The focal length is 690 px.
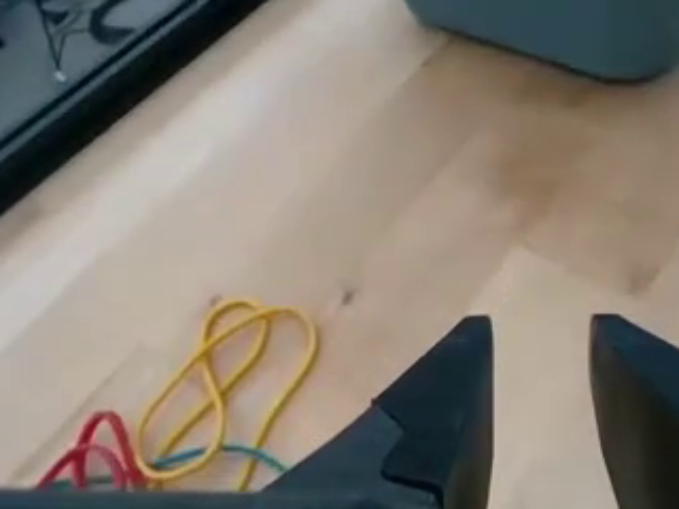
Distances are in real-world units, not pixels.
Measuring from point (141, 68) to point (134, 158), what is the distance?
50 millimetres

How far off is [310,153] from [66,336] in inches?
4.51

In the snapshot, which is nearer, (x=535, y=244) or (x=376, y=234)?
(x=535, y=244)

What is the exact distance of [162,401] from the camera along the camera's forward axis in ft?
0.80

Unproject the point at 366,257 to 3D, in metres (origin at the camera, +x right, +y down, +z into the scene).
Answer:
(0.010, 0.001, 0.253)

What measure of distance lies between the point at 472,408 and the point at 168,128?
284 mm

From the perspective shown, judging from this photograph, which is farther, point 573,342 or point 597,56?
point 597,56

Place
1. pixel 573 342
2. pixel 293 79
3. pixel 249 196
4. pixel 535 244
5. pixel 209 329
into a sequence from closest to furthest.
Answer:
pixel 573 342 → pixel 535 244 → pixel 209 329 → pixel 249 196 → pixel 293 79

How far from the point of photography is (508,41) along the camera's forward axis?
0.28m

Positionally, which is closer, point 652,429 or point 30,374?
point 652,429

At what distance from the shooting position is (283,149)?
0.990 feet

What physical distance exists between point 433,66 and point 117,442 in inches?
7.61

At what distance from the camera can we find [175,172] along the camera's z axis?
31.4 centimetres

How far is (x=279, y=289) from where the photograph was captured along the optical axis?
0.845 ft

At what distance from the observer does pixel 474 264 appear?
0.24m

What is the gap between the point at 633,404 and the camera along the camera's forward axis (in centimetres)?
7.9

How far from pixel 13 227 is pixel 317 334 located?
0.524ft

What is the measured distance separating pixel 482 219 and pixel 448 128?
5.1 cm

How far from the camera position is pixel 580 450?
0.615ft

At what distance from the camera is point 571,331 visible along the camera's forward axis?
8.22 inches

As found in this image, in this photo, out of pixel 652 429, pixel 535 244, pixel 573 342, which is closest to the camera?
pixel 652 429

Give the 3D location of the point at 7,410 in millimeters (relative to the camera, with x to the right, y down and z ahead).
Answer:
(-113, 54, 265)

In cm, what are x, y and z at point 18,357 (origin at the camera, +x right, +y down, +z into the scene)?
(-11.5, 3.7, 27.9)
